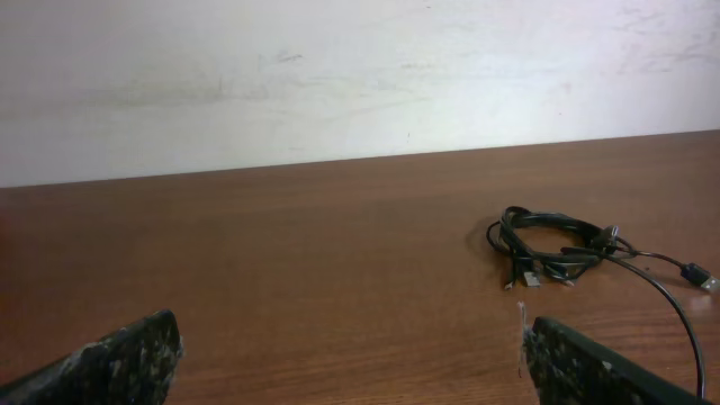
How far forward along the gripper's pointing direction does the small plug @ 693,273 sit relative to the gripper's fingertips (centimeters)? 19.6 centimetres
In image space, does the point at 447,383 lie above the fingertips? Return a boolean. False
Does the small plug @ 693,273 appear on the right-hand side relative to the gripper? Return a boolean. True
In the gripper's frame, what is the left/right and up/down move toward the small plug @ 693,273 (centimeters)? Right: 30.2 centimetres and down: 13.0 centimetres
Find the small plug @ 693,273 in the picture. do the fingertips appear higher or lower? Lower
